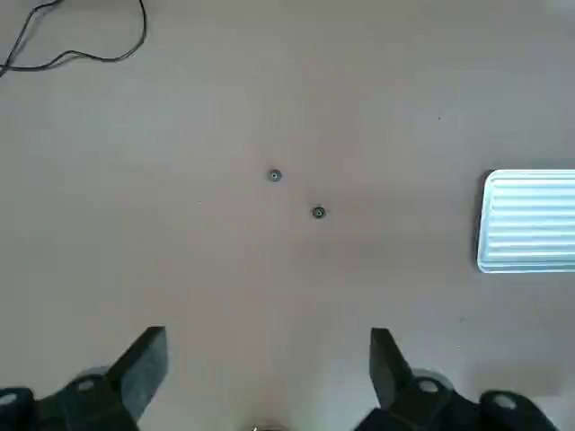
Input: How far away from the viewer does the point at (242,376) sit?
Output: approx. 691 mm
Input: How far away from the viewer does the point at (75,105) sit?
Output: approx. 585 mm
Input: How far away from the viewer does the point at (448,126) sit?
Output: approx. 623 mm
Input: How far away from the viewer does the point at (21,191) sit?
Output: approx. 605 mm
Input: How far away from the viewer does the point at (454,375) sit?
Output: approx. 715 mm
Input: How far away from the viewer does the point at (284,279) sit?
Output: approx. 659 mm
